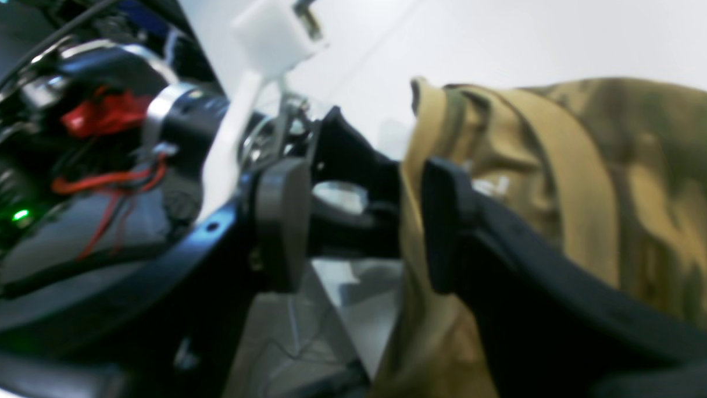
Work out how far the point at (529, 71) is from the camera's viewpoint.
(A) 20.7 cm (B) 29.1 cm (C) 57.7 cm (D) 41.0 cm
A

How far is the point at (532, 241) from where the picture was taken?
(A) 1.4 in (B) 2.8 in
B

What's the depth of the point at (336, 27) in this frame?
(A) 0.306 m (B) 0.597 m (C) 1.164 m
A

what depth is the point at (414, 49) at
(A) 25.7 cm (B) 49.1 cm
A

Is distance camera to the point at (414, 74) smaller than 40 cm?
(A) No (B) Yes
B

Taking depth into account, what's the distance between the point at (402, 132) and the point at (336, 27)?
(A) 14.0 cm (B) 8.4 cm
A

